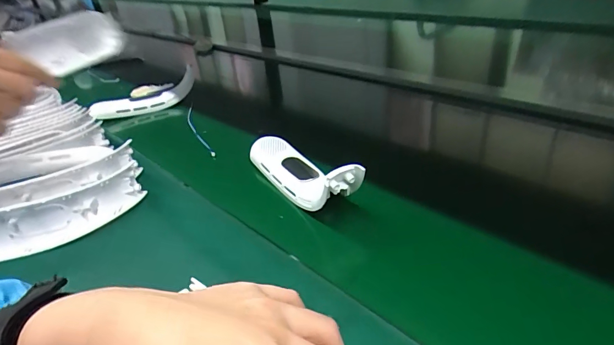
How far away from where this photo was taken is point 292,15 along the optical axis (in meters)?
1.45

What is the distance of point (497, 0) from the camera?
3.646 ft

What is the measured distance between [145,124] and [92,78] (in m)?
0.45

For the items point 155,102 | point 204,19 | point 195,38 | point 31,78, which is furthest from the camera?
point 204,19

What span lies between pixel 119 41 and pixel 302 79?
45.7 cm

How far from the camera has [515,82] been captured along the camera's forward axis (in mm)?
1444

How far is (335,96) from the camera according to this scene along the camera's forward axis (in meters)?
0.98

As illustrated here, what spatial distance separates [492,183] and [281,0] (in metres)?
1.04

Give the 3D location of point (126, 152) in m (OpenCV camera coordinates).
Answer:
(-0.224, -0.024, 0.478)

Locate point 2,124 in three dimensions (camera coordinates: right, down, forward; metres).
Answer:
(-0.306, -0.048, 0.387)

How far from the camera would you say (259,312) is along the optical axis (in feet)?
0.65

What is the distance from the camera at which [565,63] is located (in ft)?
4.13

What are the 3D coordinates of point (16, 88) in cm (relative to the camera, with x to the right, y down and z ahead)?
(-28.6, -8.3, 38.1)

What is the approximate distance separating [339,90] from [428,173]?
604 mm

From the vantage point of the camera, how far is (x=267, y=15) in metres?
1.62

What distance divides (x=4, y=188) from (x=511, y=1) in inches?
49.18

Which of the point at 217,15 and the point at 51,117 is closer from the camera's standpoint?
the point at 51,117

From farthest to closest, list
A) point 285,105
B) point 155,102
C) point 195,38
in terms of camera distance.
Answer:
1. point 285,105
2. point 195,38
3. point 155,102

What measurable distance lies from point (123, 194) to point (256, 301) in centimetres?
28.8

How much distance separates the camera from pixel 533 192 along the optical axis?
129.3cm

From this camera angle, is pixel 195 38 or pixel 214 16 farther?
pixel 214 16

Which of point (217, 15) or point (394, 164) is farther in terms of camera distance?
point (217, 15)

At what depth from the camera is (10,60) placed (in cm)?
37.0
